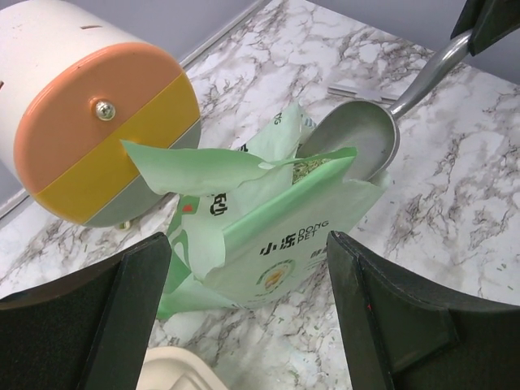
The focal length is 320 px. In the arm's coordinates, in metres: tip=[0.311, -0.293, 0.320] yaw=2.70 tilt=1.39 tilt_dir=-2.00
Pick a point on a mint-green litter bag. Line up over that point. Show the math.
Mint-green litter bag: pixel (248, 231)
Where the gripper would land: (277, 327)
Error right in the picture: about -0.007 m
Error up in the picture: about 0.027 m
Picture right, in the arm's axes = (cos(yaw), sin(yaw)) = (cos(2.70), sin(2.70)) = (-0.904, 0.427)
Picture up, in the arm's axes = (-sin(yaw), cos(yaw)) = (-0.427, -0.904)
Move = error right * picture right + error up * picture up = -0.007 * (-0.904, 0.427) + 0.027 * (-0.427, -0.904) = (-0.005, -0.027) m
Target = tip + move = (0.311, -0.293) + (-0.005, -0.027) = (0.306, -0.320) m
Distance to move = sqrt((-0.005)^2 + (-0.027)^2) = 0.027 m
Lined up already (within 0.02 m)? 0.027 >= 0.02, so no
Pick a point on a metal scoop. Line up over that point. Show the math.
Metal scoop: pixel (363, 125)
Where the gripper would land: (277, 327)
Error right in the picture: about 0.097 m
Error up in the picture: about 0.153 m
Picture right, in the arm's axes = (cos(yaw), sin(yaw)) = (cos(2.70), sin(2.70)) = (-0.904, 0.427)
Picture up, in the arm's axes = (-sin(yaw), cos(yaw)) = (-0.427, -0.904)
Move = error right * picture right + error up * picture up = 0.097 * (-0.904, 0.427) + 0.153 * (-0.427, -0.904) = (-0.153, -0.097) m
Target = tip + move = (0.311, -0.293) + (-0.153, -0.097) = (0.158, -0.390) m
Distance to move = sqrt((-0.153)^2 + (-0.097)^2) = 0.181 m
Lined up already (within 0.02 m)? 0.181 >= 0.02, so no
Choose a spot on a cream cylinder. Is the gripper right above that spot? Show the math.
Cream cylinder: pixel (45, 34)
Where the gripper would land: (277, 327)
Error right in the picture: about -0.221 m
Error up in the picture: about 0.255 m
Picture right, in the arm's axes = (cos(yaw), sin(yaw)) = (cos(2.70), sin(2.70)) = (-0.904, 0.427)
Picture up, in the arm's axes = (-sin(yaw), cos(yaw)) = (-0.427, -0.904)
Move = error right * picture right + error up * picture up = -0.221 * (-0.904, 0.427) + 0.255 * (-0.427, -0.904) = (0.091, -0.325) m
Target = tip + move = (0.311, -0.293) + (0.091, -0.325) = (0.402, -0.618) m
Distance to move = sqrt(0.091^2 + (-0.325)^2) = 0.337 m
Lined up (within 0.02 m)? 0.337 >= 0.02, so no
